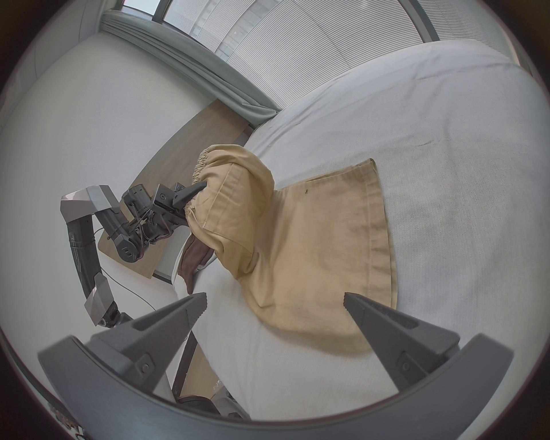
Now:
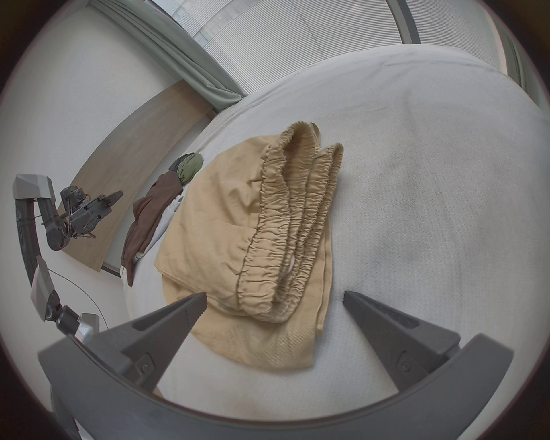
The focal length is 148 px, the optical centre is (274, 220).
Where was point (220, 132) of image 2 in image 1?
[266, 151]
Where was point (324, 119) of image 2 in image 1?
[377, 151]
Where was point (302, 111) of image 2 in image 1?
[352, 138]
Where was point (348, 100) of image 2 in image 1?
[395, 130]
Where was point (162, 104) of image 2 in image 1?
[202, 124]
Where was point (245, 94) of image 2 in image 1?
[279, 109]
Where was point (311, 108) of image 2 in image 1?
[361, 136]
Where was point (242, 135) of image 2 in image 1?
[295, 159]
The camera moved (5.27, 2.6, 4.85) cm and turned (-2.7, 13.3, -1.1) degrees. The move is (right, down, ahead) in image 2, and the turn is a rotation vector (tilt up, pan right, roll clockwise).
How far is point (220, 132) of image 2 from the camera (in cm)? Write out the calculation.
In image 1: (266, 151)
Lens distortion: too large to triangulate
Depth ≈ 54.1 cm
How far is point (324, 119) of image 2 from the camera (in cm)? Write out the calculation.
In image 1: (377, 151)
Lens distortion: too large to triangulate
Depth ≈ 18.9 cm
